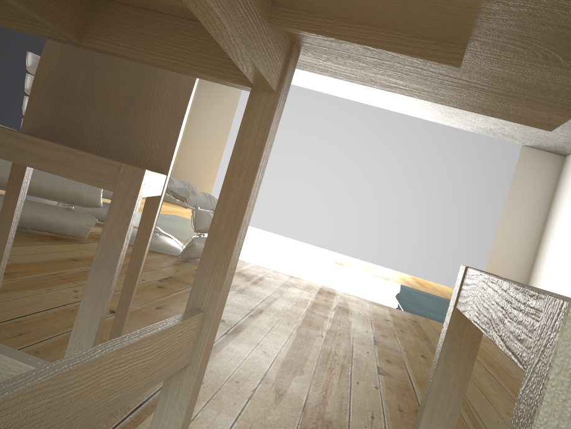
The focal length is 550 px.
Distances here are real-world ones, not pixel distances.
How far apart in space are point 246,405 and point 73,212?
5.72ft

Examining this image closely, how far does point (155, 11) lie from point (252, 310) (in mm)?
1496

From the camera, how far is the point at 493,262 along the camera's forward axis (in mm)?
8584

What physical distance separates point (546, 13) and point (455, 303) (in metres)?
0.33

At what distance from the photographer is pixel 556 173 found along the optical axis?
27.9 ft

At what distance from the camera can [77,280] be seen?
1.90 meters

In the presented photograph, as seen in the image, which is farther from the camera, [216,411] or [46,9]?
[216,411]

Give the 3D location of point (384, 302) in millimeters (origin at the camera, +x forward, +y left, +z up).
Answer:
(4008, -720, -634)

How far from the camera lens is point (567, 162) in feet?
27.2

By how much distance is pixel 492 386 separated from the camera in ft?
7.25

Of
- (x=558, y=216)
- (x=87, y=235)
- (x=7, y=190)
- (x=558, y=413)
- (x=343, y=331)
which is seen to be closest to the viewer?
(x=558, y=413)

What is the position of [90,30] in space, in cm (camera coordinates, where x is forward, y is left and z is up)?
(102, 36, 34)

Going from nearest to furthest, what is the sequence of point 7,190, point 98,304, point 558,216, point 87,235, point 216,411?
point 98,304
point 216,411
point 7,190
point 87,235
point 558,216

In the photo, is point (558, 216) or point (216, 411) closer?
point (216, 411)

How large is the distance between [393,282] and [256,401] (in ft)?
16.5

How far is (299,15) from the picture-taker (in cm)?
78

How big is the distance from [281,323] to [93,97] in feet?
4.12

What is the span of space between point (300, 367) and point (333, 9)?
3.85ft

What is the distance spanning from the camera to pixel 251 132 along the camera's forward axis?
948 millimetres

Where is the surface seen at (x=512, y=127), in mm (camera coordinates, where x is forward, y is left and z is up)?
(7716, -3190, 1221)

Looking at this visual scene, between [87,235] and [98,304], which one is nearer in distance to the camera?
[98,304]

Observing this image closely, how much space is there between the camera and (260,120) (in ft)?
3.10

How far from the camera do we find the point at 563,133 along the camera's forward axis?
23.9 feet
